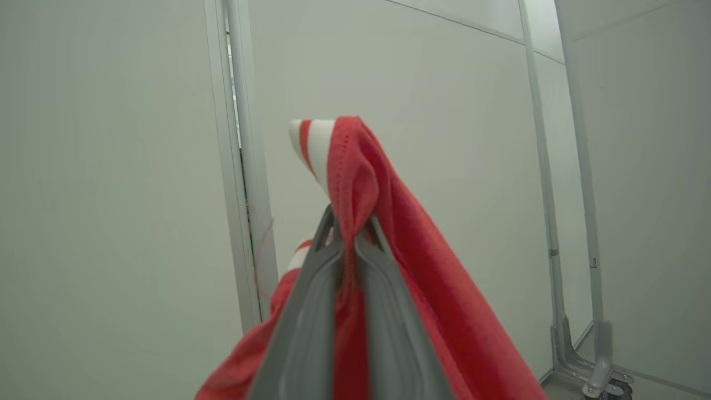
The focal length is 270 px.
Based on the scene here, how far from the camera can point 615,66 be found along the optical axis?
0.687 meters

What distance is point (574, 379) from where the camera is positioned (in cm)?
91.4

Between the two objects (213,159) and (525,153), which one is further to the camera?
(525,153)

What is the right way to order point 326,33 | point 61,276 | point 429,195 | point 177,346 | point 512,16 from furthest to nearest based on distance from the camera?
point 512,16 > point 429,195 > point 326,33 > point 177,346 > point 61,276

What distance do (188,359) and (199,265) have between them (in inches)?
5.49

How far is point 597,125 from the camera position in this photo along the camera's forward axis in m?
0.733

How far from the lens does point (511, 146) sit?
2.701 ft

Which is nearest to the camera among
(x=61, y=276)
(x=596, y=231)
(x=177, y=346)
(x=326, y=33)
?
(x=61, y=276)

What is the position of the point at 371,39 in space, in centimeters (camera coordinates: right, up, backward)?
(3.7, 32.2, -55.7)

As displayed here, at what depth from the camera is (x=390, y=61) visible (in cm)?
58.1

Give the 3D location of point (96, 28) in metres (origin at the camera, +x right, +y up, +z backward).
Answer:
(-0.350, 0.228, -0.348)

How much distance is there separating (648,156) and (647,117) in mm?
100

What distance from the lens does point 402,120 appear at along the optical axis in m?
0.598

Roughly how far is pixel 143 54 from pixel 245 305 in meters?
0.412

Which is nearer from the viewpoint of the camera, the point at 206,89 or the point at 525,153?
the point at 206,89

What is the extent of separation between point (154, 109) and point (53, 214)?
187 mm

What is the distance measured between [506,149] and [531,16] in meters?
0.520

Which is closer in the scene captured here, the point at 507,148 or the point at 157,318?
the point at 157,318

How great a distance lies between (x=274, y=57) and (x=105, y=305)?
0.440m

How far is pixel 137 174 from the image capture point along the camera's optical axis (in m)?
0.381

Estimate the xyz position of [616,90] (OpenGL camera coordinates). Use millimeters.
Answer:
(704, 280, -691)

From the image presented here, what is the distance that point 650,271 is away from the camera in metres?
0.692

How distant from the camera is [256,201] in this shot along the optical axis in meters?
0.464
